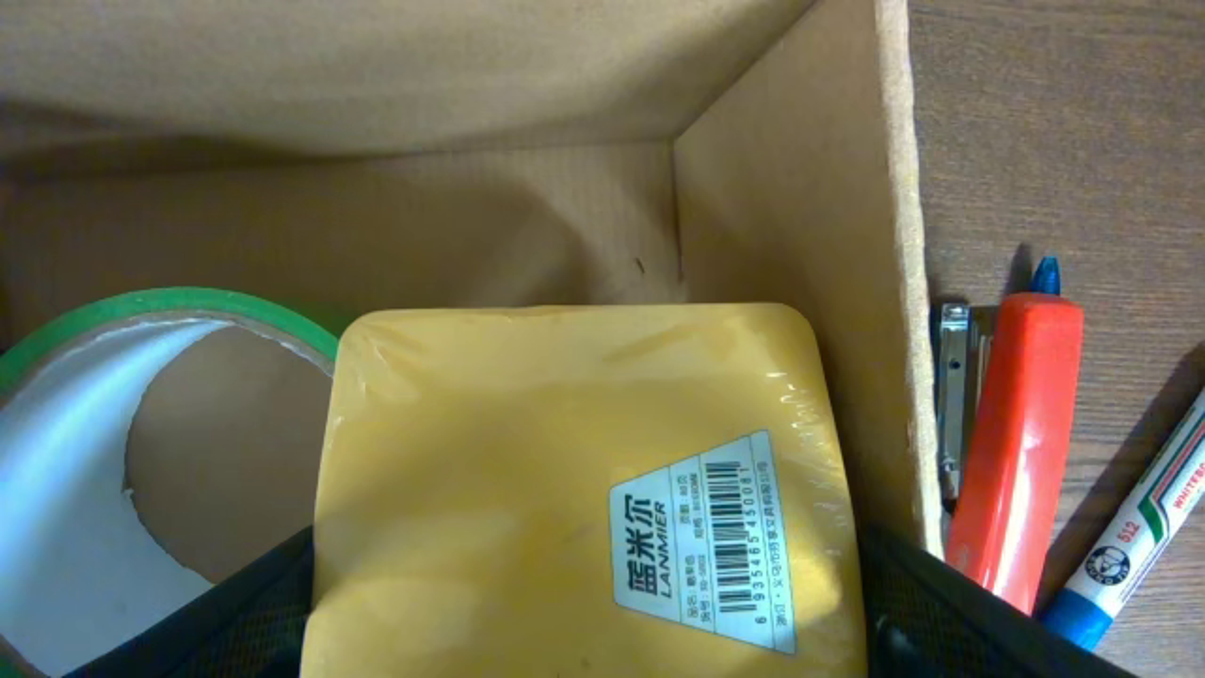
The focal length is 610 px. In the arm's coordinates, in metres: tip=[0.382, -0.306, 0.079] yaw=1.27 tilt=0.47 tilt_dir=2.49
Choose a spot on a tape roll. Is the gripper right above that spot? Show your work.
Tape roll: at (115, 385)
Going straight down, the gripper lands at: (597, 556)
Error right in the image: about -0.103 m
Error up in the image: about 0.021 m
Image right, in the arm's axes = (cos(yaw), sin(yaw)) = (cos(1.27), sin(1.27)) = (0.296, 0.955)
Image up, in the arm's axes = (-sin(yaw), cos(yaw)) = (-0.955, 0.296)
Move = error right * image right + error up * image up = -0.103 * (0.296, 0.955) + 0.021 * (-0.955, 0.296) = (-0.051, -0.092) m
Target = tip + move = (0.382, -0.306) + (-0.051, -0.092) = (0.331, -0.398) m
Length of the move = sqrt((-0.051)^2 + (-0.092)^2) = 0.105 m
Lined up (within 0.02 m)? 0.105 >= 0.02, so no
